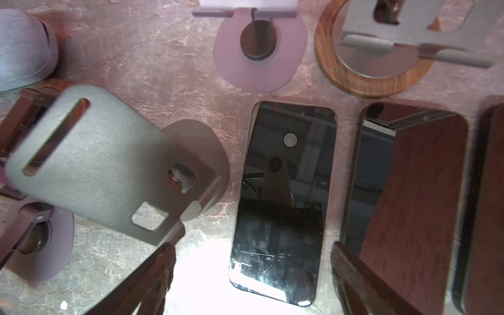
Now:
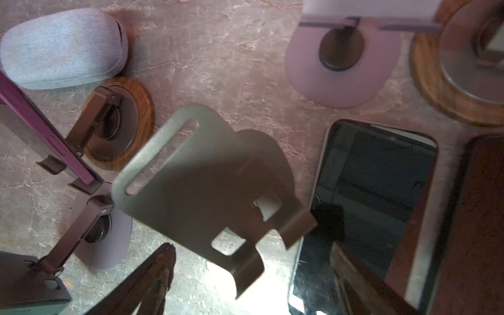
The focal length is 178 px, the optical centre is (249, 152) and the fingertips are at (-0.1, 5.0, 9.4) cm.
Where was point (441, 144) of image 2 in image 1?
[343, 116]
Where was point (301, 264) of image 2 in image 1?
[237, 237]
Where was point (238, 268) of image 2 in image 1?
[162, 239]
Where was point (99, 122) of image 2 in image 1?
[27, 126]
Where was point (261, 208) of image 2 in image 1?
[182, 183]
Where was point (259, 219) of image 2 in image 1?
[178, 192]
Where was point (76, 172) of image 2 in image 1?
[2, 179]
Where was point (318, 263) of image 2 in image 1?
[253, 233]
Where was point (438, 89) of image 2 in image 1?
[335, 70]
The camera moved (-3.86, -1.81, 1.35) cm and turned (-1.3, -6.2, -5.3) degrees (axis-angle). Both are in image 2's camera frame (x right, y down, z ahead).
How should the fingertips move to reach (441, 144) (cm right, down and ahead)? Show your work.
Match in image 1: (343, 116)
Lens distortion: small
With the camera's turn undone = (343, 116) rotated by (1.3, 6.2, 5.3) degrees = (373, 120)
Parallax in x = 373 - 441 = -68 px
Pixels from centre = 373 - 249 = 124 px
Depth = (focal length * move right - pixels from centre * move ahead) / parallax = (178 * (-3.86) - 124 * 1.35) / (-68) = (-687.08 - 167.4) / (-68) = -854.48 / (-68) = 12.6 cm
Right of the camera = (x - centre x) * depth / focal length = (441 - 249) * 12.6 / 178 = 13.6 cm
Down from the camera = (y - centre y) * depth / focal length = (144 - 152) * 12.6 / 178 = -0.6 cm
From the fingertips = (right, down, depth) - fingertips = (13.6, -0.6, 12.6) - (-0.1, 5.0, 9.4) = (13.7, -5.6, 3.2) cm
Between the fingers? no
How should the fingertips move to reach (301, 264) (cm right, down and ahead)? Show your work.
Match in image 1: (237, 237)
Lens distortion: small
With the camera's turn undone = (237, 237) rotated by (1.3, 6.2, 5.3) degrees = (249, 231)
Parallax in x = 249 - 301 = -52 px
Pixels from centre = 249 - 249 = 0 px
Depth = (focal length * move right - pixels from centre * move ahead) / parallax = (178 * (-3.86) - 0 * 1.35) / (-52) = (-687.08 - 0) / (-52) = -687.08 / (-52) = 13.2 cm
Right of the camera: about 3.9 cm
Down from the camera: about 7.8 cm
From the fingertips = (right, down, depth) - fingertips = (3.9, 7.8, 13.2) - (-0.1, 5.0, 9.4) = (4.0, 2.8, 3.8) cm
Between the fingers? no
